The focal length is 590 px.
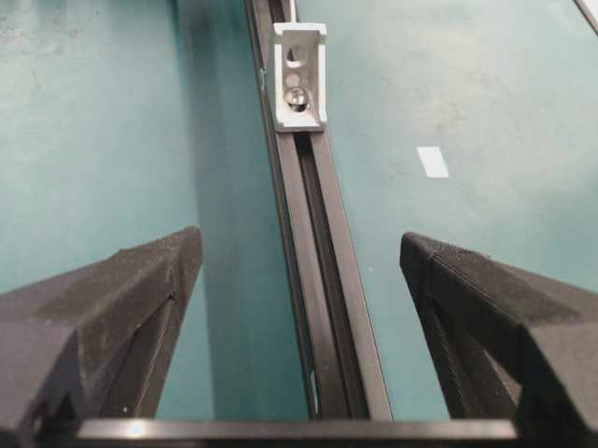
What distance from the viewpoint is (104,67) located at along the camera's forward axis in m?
0.274

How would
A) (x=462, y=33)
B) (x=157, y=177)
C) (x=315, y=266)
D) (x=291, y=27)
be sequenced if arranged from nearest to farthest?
1. (x=315, y=266)
2. (x=291, y=27)
3. (x=157, y=177)
4. (x=462, y=33)

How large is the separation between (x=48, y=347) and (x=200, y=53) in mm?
223

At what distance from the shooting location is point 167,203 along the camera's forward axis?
0.770ft

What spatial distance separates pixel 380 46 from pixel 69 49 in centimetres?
15.6

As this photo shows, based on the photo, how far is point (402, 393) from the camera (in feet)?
0.666

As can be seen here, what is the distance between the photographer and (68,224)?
0.223m

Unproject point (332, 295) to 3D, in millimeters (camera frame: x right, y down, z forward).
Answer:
(13, 23, 182)

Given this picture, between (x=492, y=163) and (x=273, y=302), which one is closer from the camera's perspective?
(x=273, y=302)

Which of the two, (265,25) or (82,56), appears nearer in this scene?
(265,25)

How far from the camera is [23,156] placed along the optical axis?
238 mm

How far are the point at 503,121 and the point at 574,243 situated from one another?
0.236 feet

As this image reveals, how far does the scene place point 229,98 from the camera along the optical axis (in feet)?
0.895

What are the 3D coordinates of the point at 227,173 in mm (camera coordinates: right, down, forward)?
(-25, -20, 248)

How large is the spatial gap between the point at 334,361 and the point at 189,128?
0.134 meters

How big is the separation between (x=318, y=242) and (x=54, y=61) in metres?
0.162

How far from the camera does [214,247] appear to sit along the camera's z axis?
0.226m

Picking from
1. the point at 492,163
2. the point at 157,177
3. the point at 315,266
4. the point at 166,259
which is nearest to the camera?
the point at 166,259

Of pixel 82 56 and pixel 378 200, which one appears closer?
pixel 378 200

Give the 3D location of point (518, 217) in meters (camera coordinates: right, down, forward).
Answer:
(0.099, -0.001, 0.257)

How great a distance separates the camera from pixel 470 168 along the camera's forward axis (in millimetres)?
270

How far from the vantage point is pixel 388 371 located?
0.207 metres

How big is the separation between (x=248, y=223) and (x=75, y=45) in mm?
127
